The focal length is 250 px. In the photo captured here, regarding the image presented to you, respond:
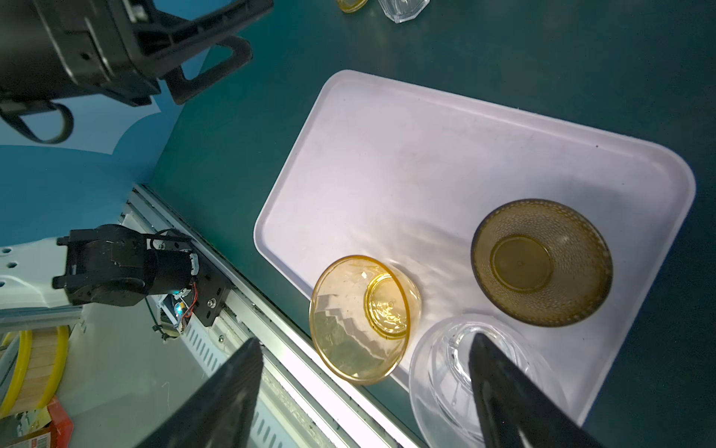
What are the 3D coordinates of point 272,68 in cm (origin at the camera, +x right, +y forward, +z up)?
(-15.9, 45.4, 23.1)

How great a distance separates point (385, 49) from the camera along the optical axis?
35.1 cm

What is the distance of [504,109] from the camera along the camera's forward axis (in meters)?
0.260

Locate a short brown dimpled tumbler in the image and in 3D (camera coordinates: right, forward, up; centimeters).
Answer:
(543, 263), at (15.9, 21.9, -4.8)

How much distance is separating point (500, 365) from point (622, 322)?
19.7 centimetres

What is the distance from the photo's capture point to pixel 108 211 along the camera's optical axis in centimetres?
57.2

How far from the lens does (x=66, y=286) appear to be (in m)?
0.265

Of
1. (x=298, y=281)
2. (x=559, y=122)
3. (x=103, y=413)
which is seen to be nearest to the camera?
(x=559, y=122)

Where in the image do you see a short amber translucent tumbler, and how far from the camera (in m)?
(364, 317), 0.265 m

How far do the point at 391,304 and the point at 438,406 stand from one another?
0.323 feet

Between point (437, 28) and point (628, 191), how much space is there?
26.2 cm

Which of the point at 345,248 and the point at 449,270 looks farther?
the point at 345,248

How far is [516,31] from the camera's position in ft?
0.908

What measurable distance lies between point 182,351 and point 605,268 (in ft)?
1.711

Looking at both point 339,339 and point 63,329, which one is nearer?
point 339,339

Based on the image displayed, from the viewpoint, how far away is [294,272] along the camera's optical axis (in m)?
0.332

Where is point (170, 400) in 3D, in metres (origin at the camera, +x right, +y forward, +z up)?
(-0.289, 0.382, -0.277)

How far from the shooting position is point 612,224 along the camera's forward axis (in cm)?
20.6

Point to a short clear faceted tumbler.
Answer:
(446, 372)

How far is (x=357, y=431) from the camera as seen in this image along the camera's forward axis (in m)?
0.259

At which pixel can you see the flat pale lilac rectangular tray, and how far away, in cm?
(387, 174), 30.4 cm
